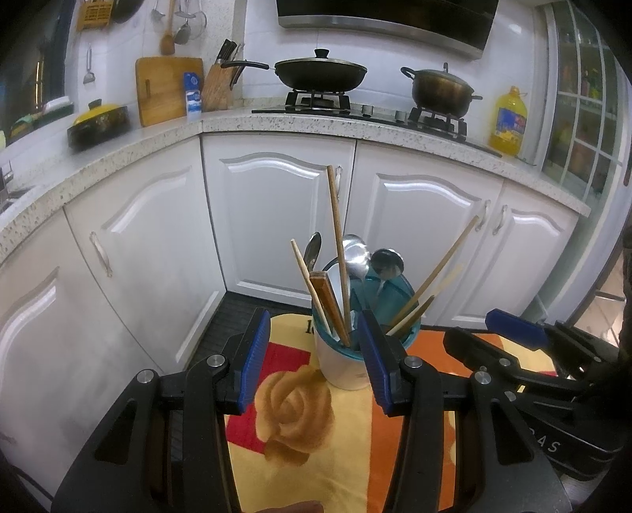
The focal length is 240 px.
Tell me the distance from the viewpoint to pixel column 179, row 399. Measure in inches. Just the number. 2.6
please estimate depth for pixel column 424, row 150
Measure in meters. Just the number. 0.508
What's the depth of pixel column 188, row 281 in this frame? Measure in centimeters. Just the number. 70.9
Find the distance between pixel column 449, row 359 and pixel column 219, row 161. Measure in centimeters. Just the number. 74.4
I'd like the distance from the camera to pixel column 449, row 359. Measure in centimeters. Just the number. 32.1
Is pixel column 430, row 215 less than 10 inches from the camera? nope
